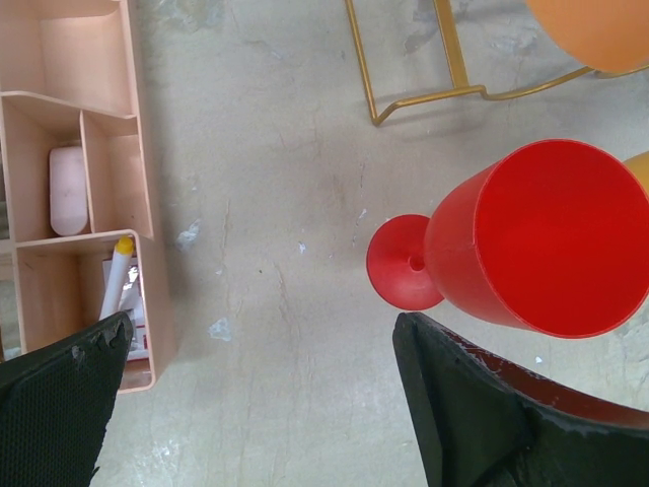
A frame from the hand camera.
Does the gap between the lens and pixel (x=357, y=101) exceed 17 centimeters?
yes
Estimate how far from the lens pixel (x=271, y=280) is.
It's about 32.2 centimeters away.
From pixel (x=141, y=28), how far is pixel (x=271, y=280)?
Best guess: 21.3 centimeters.
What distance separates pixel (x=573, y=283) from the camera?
About 21.7 centimeters.
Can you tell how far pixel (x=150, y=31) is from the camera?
Around 31.9 centimeters.
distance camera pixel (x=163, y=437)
29.8 centimeters.
